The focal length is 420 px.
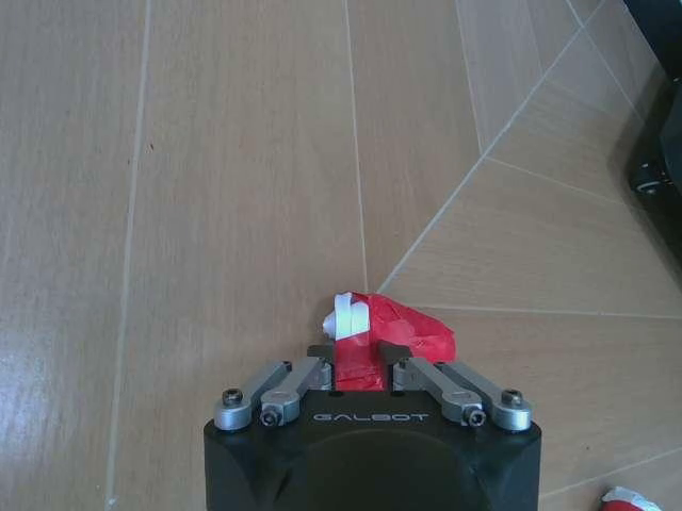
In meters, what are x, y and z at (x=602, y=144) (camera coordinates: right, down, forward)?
(0.319, -0.138, 0.489)

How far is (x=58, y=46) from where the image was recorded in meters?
0.202

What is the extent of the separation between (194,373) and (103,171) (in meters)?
0.107

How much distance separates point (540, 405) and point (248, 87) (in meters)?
0.313

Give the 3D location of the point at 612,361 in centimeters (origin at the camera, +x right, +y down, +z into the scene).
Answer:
(26.2, 9.6, 38.8)

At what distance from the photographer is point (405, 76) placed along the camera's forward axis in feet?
1.080

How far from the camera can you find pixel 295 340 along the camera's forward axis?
9.06 inches

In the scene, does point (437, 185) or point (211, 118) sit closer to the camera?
point (211, 118)

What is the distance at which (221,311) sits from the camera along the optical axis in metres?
0.213

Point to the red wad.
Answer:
(389, 335)

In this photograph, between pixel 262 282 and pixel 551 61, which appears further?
pixel 551 61

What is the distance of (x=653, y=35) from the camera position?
673 mm

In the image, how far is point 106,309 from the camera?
18.8 cm

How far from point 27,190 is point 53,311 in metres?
0.056

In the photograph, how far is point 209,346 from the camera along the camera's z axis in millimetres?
206

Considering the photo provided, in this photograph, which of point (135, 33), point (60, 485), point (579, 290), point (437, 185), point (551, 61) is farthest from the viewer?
point (551, 61)

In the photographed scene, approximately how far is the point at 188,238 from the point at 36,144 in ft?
0.257

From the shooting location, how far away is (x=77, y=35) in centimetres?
20.7
